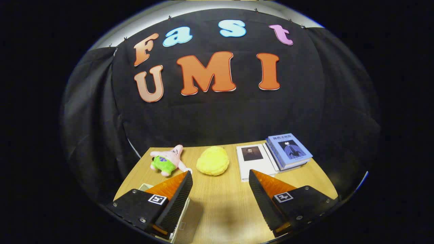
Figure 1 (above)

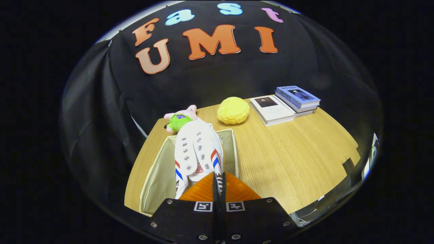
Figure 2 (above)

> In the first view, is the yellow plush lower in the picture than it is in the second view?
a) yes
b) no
a)
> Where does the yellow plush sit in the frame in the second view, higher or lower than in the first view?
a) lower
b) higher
b)
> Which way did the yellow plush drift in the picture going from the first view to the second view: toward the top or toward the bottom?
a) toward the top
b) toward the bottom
a)
